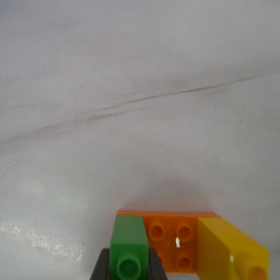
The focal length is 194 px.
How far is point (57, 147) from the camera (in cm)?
12.1
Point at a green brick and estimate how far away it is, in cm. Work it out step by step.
Position in the image: (128, 252)
Opposite edges: (109, 271), (147, 272)
Apparent size = sqrt((147 - 109)^2 + (272 - 271)^2) = 38 px
Actual size: about 1.4 cm
Distance = focal length * actual size / apparent size = 194 * 1.4 / 38 = 7.1 cm
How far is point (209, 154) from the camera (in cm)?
12.3
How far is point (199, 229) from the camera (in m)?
0.10
